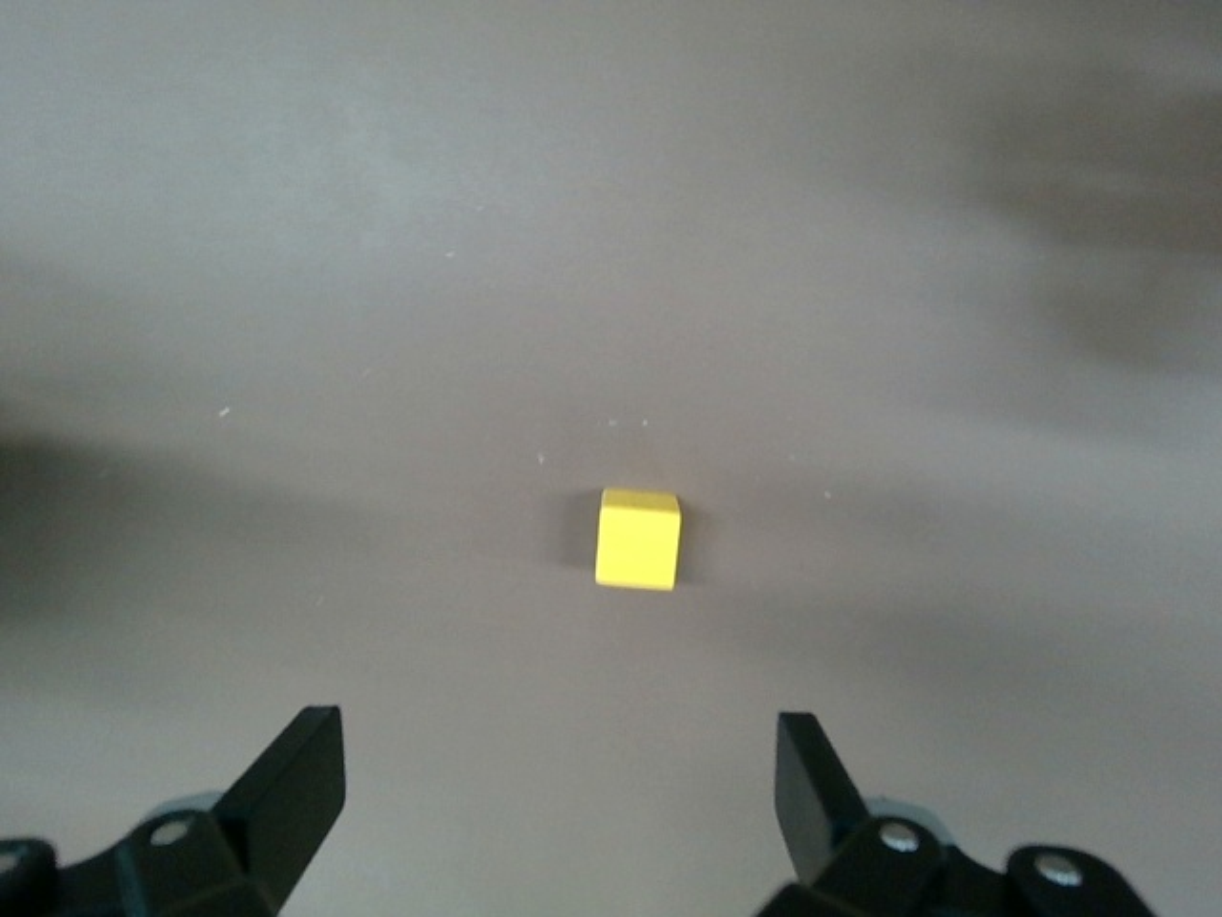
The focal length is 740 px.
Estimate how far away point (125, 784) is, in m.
0.58
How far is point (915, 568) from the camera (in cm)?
50.6
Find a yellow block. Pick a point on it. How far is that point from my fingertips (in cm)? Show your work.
Where the fingertips would meet: pixel (567, 730), depth ≈ 16.4 cm
Yellow block: pixel (638, 520), depth ≈ 46.5 cm
Ahead = object depth - fingertip depth = 46.5 - 16.4 = 30.1 cm
Right of the fingertips ≈ 2.5 cm
Down from the fingertips ≈ -2.3 cm
Total distance = sqrt(ahead^2 + right^2 + down^2) = sqrt(30.1^2 + 2.5^2 + (-2.3)^2) = 30.3 cm
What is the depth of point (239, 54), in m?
0.46
